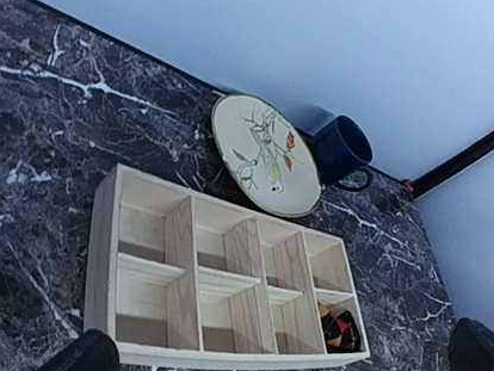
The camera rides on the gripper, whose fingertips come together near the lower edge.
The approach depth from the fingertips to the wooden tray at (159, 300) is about 19.0 centimeters.
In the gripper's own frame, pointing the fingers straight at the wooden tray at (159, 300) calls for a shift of 10.9 centimeters to the left and 18.7 centimeters down.
